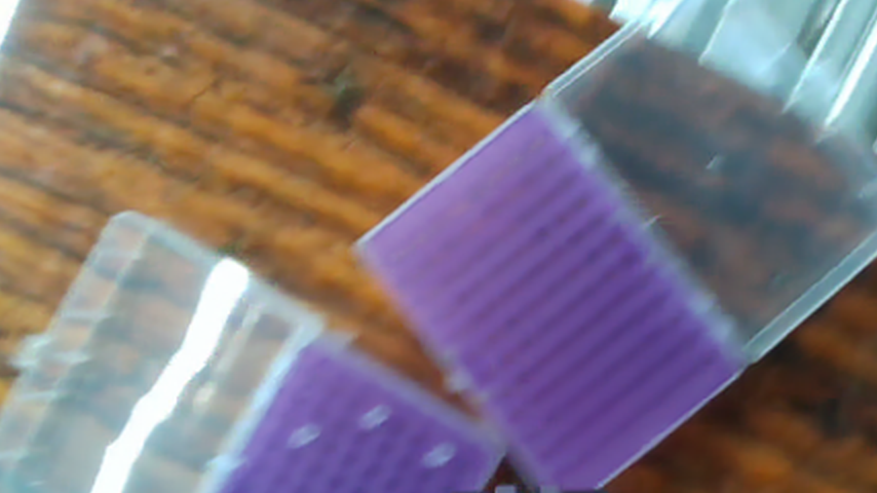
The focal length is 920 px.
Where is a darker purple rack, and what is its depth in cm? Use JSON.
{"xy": [549, 317], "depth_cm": 32.8}
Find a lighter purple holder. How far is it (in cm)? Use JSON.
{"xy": [302, 483], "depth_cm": 32.8}
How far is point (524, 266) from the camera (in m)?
0.328
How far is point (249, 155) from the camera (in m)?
0.371
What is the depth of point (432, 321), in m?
0.327
